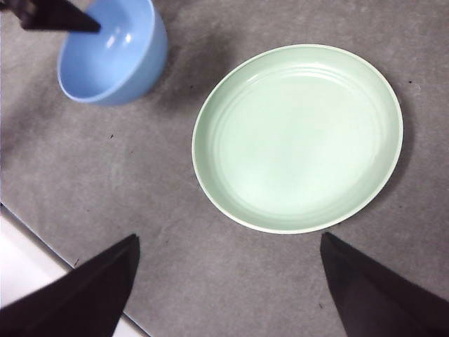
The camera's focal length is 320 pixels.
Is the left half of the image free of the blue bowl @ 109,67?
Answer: no
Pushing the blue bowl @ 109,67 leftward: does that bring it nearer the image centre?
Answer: no
